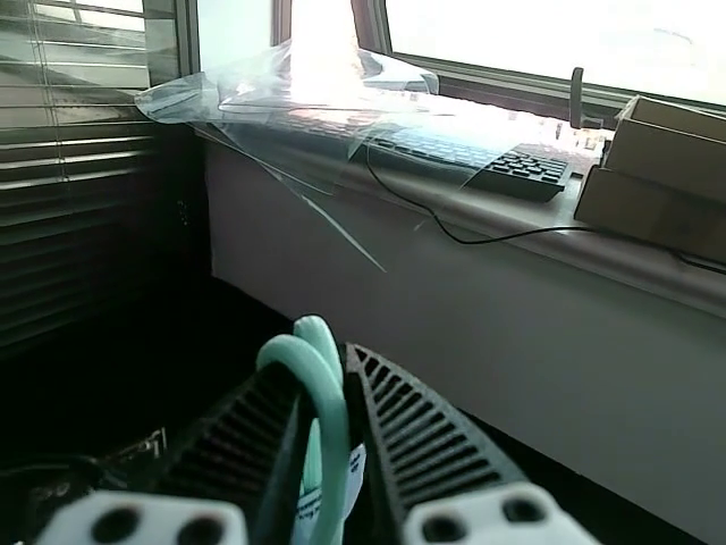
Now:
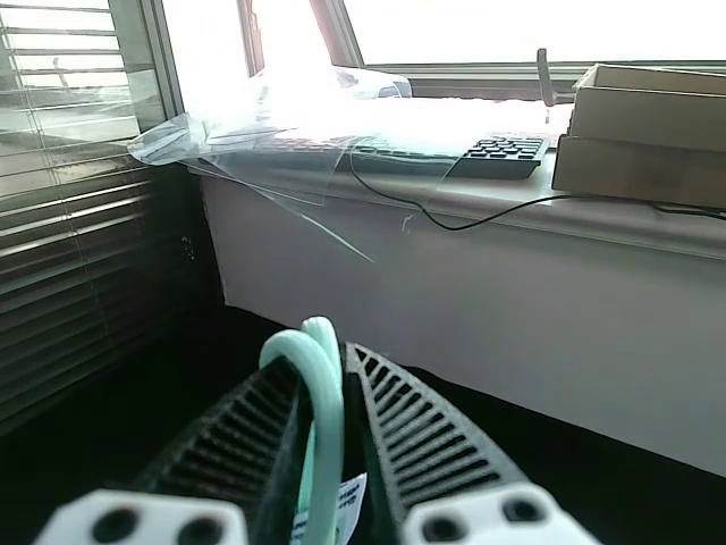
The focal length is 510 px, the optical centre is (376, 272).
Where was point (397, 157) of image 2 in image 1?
[416, 156]
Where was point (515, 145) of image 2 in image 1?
[539, 165]
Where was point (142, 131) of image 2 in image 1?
[152, 84]
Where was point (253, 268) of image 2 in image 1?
[246, 244]
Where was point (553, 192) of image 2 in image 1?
[574, 222]
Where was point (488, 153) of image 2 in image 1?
[511, 169]
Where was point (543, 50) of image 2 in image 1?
[580, 69]
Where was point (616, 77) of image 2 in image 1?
[656, 113]
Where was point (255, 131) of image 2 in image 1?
[272, 104]
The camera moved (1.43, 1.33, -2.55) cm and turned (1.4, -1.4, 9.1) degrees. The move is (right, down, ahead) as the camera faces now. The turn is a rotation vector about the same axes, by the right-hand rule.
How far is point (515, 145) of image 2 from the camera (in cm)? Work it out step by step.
In image 1: (539, 165)
Lens distortion: small
With the camera's turn undone = (539, 165) rotated by (-1.4, 1.4, -9.1) degrees = (534, 152)
Shift in x = 534 - 515 = 19 px
Pixels from centre = 534 - 376 = 158 px
Depth = (focal length * move right - pixels from centre * move ahead) / shift = (510 * 1.43 - 158 * (-2.55)) / 19 = (729.3 - (-402.9)) / 19 = 1132.2 / 19 = 59.6 cm
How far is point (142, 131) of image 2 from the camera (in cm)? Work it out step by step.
In image 1: (152, 84)
Lens distortion: small
With the camera's turn undone = (152, 84) rotated by (-1.4, 1.4, -9.1) degrees = (143, 136)
Shift in y = 136 - 131 = 5 px, too small to triangulate
Estimated depth ≈ 80.4 cm
